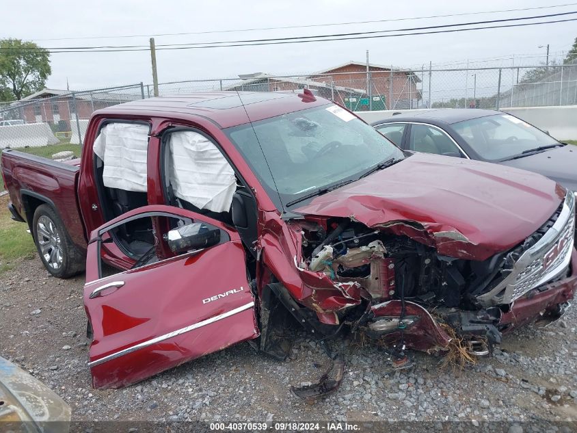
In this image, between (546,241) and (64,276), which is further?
(64,276)

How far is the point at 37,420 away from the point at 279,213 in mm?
1765

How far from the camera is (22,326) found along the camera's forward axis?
180 inches

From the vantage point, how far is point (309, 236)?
322 cm

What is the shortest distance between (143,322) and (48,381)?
100 cm

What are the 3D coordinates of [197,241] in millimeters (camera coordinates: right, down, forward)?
(-608, 168, 3294)

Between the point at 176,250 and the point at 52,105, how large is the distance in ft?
61.1

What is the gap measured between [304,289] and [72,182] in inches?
116

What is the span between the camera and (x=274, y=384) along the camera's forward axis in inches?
129

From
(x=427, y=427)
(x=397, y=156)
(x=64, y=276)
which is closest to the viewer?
(x=427, y=427)

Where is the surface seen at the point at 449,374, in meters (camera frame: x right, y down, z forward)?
(1.04, 1.02, 3.18)

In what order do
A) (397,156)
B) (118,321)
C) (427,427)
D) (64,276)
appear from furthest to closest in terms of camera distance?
(64,276), (397,156), (118,321), (427,427)

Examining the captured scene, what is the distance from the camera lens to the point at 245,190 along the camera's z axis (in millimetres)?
3521

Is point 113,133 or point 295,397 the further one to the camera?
point 113,133

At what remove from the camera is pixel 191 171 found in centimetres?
386

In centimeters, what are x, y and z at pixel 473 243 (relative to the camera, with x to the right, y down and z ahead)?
(98, 14, 264)

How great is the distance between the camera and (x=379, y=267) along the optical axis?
3038mm

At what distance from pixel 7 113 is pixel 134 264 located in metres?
17.2

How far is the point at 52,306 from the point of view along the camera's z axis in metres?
4.96

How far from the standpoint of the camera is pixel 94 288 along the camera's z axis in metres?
3.46

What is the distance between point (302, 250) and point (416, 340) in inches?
35.4

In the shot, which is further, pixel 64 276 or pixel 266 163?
pixel 64 276

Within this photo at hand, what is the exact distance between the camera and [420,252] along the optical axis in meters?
2.97
